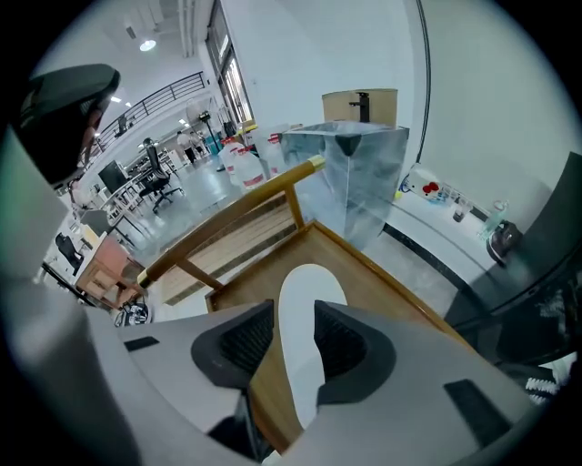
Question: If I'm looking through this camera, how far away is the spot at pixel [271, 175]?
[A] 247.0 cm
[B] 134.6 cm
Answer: [B] 134.6 cm

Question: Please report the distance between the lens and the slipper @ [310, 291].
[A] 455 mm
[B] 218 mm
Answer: [B] 218 mm

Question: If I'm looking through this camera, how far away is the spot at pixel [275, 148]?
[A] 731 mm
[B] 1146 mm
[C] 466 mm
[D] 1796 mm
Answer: [B] 1146 mm

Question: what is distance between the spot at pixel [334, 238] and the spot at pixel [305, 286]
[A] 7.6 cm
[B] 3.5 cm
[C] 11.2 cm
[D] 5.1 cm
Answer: [C] 11.2 cm

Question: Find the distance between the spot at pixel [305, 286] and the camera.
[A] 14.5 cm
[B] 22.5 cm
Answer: [B] 22.5 cm

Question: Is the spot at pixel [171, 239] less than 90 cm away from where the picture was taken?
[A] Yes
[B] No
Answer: [B] No

